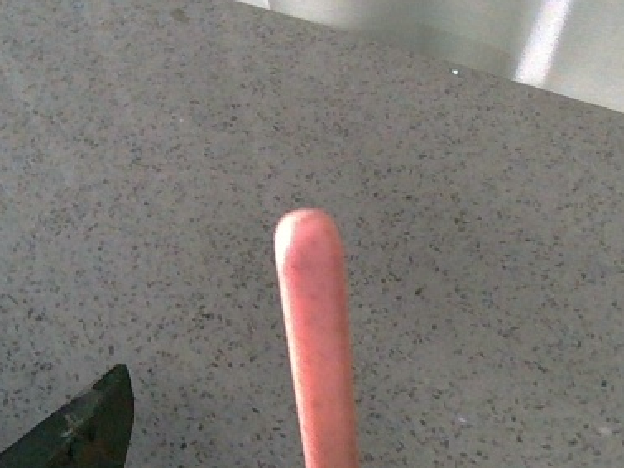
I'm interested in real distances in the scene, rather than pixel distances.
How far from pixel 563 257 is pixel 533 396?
7.1 centimetres

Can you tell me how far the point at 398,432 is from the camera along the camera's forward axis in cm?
26.3

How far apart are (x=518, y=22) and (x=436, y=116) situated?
0.068 metres

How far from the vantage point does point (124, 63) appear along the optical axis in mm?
390

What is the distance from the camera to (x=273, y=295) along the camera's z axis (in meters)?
0.301

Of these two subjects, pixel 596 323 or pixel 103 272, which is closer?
pixel 596 323

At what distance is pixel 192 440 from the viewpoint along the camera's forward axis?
268 mm

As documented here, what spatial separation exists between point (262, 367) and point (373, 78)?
7.06 inches

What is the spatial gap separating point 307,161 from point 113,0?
0.605 feet

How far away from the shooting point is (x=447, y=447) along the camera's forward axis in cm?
25.9

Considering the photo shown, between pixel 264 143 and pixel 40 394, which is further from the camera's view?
pixel 264 143

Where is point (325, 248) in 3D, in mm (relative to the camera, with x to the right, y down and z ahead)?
(1, 2, 69)

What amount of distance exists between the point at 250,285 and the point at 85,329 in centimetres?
7.6

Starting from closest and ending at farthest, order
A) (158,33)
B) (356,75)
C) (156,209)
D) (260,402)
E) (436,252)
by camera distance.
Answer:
(260,402), (436,252), (156,209), (356,75), (158,33)

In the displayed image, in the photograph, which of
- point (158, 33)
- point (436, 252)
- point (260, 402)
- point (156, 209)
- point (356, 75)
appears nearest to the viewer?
point (260, 402)

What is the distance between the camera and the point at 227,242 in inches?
12.56

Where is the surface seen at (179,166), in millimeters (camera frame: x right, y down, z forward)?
(-69, -35, 346)

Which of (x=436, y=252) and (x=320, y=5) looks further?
(x=320, y=5)

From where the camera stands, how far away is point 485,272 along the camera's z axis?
301 millimetres

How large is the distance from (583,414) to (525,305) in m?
0.052

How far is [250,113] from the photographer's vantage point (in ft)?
1.193

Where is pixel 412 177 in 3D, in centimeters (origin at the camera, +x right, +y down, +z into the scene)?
(5.1, -2.8, 33.3)

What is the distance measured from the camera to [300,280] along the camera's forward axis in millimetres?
70
